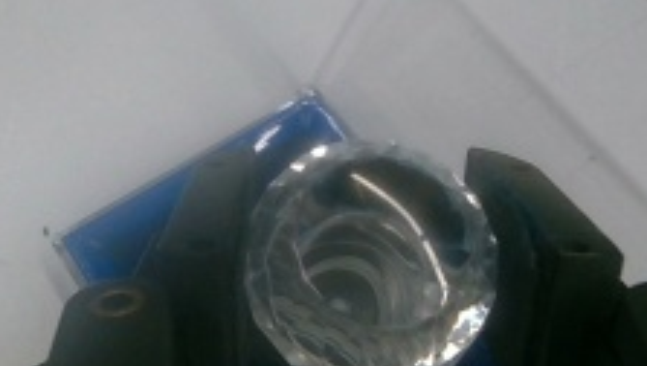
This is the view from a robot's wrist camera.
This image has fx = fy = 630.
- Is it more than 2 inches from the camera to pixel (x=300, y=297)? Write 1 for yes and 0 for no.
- 1
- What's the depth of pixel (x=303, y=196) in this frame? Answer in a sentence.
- The distance from the camera to pixel (x=303, y=196) is 3.7 inches.
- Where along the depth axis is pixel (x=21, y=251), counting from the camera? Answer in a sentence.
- The camera sees pixel (x=21, y=251) at a depth of 6.9 inches.
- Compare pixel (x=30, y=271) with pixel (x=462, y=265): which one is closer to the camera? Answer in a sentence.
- Weighing pixel (x=30, y=271) against pixel (x=462, y=265) for camera distance, the nearer is pixel (x=462, y=265).
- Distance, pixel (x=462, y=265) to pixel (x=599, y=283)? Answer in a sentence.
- Pixel (x=462, y=265) and pixel (x=599, y=283) are 0.7 inches apart.
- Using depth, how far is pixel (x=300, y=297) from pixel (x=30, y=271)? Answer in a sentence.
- The real-world distance between pixel (x=300, y=297) and pixel (x=30, y=271) is approximately 4.6 inches.
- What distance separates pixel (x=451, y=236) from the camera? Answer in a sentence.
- Along the camera's viewing axis, pixel (x=451, y=236) is 3.6 inches out.
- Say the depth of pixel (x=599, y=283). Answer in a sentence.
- From the lens, pixel (x=599, y=283) is about 3.0 inches away.
